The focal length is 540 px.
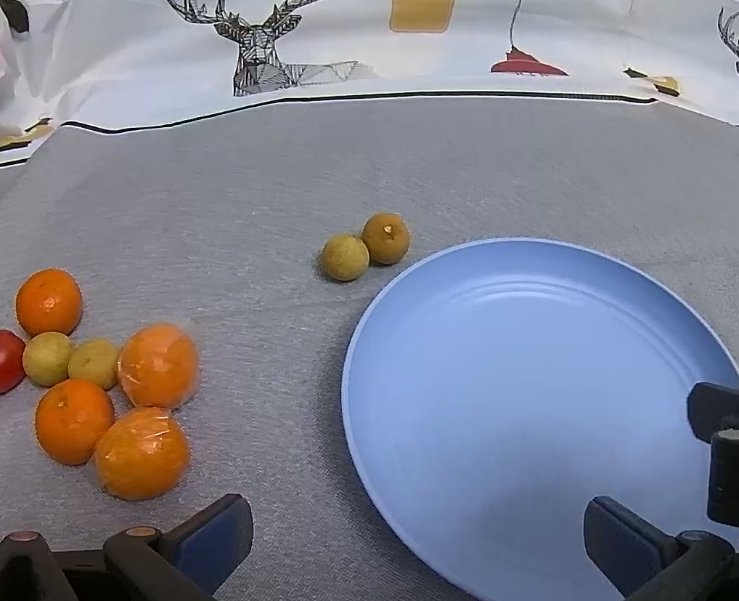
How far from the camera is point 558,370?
0.250m

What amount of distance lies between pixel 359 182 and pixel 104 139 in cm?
21.1

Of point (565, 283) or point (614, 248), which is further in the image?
point (614, 248)

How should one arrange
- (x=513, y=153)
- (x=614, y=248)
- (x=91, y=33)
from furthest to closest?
(x=91, y=33)
(x=513, y=153)
(x=614, y=248)

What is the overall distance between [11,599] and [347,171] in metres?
0.321

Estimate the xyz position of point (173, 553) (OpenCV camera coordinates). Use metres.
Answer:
(-0.040, 0.048, 0.093)

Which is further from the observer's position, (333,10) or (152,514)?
(333,10)

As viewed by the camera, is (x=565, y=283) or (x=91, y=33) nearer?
(x=565, y=283)

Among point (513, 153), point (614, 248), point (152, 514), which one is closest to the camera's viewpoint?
point (152, 514)

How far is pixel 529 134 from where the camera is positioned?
1.302ft

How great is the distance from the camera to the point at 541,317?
0.270m

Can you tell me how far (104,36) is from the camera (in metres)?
0.441

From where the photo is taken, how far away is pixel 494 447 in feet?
0.732

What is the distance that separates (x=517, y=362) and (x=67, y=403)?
0.208 metres

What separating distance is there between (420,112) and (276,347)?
9.46 inches

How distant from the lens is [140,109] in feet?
1.351

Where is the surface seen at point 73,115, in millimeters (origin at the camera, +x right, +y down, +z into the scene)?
(-247, -160, 384)

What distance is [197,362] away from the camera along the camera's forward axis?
0.237m

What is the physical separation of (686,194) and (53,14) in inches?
23.18

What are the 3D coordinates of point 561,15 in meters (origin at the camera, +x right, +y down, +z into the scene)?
(0.191, -0.308, 0.489)

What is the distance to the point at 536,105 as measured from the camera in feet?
1.402

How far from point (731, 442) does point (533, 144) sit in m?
0.337

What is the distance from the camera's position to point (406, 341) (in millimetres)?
253
